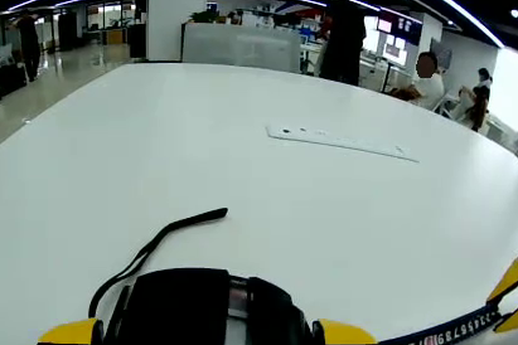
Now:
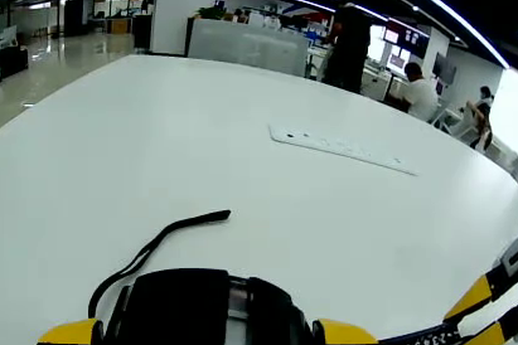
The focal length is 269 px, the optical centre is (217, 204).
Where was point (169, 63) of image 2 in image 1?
[164, 69]
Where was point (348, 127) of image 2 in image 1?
[346, 120]
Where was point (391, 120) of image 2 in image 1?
[392, 110]
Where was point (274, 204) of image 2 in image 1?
[273, 200]
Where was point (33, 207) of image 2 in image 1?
[35, 218]
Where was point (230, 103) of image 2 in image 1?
[226, 104]
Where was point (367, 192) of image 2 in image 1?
[368, 182]
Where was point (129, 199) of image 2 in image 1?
[128, 205]
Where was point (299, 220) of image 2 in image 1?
[299, 215]
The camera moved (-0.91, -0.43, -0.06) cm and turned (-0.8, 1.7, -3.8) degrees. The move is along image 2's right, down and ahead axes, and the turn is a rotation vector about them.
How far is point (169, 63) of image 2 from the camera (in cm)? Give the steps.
In image 1: (164, 69)
Lens distortion: too large to triangulate
Depth ≈ 75.7 cm
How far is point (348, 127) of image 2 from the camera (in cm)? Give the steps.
In image 1: (346, 120)
Lens distortion: too large to triangulate
Depth ≈ 52.0 cm
